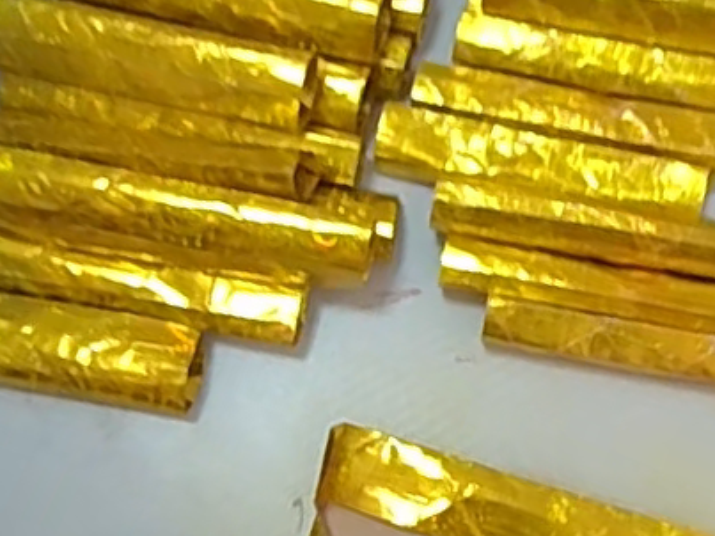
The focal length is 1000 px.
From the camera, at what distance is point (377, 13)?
1.141 ft

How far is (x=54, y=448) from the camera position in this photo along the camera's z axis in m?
0.351

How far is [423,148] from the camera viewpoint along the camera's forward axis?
13.93 inches

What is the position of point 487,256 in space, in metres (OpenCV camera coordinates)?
(0.044, -0.004, 0.339)

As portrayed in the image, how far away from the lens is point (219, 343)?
353 mm

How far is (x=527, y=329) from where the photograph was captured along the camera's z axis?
13.01 inches

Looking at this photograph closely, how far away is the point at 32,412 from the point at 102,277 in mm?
54

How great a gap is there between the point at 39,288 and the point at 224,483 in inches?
3.66

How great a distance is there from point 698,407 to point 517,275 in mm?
76

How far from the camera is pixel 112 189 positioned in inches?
13.02

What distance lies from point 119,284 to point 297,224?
7.0 centimetres

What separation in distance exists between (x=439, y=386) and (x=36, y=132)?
0.166m

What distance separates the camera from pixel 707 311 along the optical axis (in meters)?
0.324

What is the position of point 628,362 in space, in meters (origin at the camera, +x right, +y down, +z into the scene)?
(0.091, 0.032, 0.327)

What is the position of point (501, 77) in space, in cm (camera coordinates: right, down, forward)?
(5.2, -6.8, 35.8)

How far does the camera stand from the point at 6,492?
1.144 ft

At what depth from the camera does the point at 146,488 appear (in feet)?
1.138

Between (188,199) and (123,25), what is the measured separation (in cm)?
6.9
